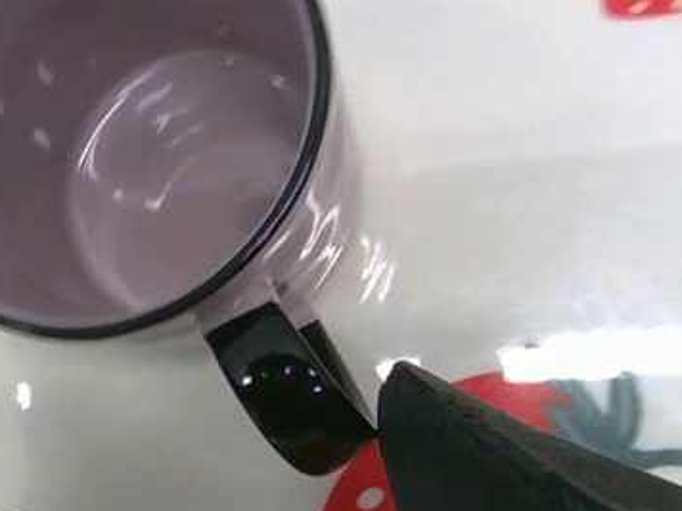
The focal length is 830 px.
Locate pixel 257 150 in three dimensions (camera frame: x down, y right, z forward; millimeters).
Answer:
(-28, -22, 220)

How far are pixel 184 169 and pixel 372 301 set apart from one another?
6.1 cm

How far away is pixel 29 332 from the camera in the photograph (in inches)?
5.67

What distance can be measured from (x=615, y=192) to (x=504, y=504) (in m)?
0.127

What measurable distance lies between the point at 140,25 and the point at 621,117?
0.386 ft

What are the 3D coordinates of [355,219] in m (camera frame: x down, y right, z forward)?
(-0.009, 0.003, 0.222)

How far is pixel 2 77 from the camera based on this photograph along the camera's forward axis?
0.593ft

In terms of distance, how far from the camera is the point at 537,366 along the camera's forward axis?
8.34 inches

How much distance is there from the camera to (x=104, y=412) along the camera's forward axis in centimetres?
22.1

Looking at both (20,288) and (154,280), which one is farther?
(154,280)

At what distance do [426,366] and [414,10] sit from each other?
9.3cm

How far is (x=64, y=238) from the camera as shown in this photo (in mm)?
209

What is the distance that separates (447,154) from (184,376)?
8.9cm

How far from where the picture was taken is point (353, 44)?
229 millimetres

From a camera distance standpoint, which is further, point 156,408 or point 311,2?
point 156,408

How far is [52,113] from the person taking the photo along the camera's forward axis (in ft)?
0.667

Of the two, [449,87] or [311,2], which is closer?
[311,2]

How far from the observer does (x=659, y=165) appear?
21.6 cm

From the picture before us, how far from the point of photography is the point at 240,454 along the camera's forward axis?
215 mm

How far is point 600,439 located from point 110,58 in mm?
150

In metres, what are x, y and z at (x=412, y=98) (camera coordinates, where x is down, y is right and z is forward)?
(-0.040, 0.017, 0.225)
